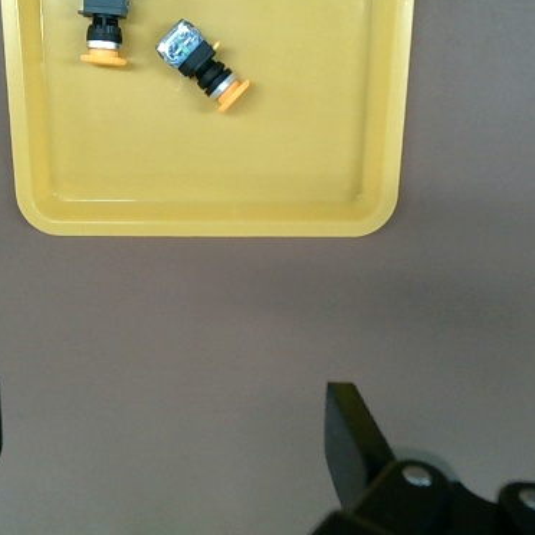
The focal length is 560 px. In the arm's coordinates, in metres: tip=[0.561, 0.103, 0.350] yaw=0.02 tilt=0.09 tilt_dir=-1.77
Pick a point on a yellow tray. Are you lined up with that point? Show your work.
Yellow tray: pixel (202, 161)
Going straight down, the gripper lands at: (197, 177)
Error right in the picture ≈ 0.005 m
Error up in the picture ≈ 0.015 m
Picture right, in the arm's axes = (cos(yaw), sin(yaw)) = (cos(0.02), sin(0.02)) = (1.000, 0.020)
Picture up, in the arm's axes = (-sin(yaw), cos(yaw)) = (-0.020, 1.000)
Move = error right * picture right + error up * picture up = 0.005 * (1.000, 0.020) + 0.015 * (-0.020, 1.000) = (0.005, 0.015) m
Target = tip + move = (0.561, 0.103) + (0.005, 0.015) = (0.566, 0.118) m
Length of the move = sqrt(0.005^2 + 0.015^2) = 0.016 m
Lined up (within 0.02 m)? 0.016 < 0.02, so yes
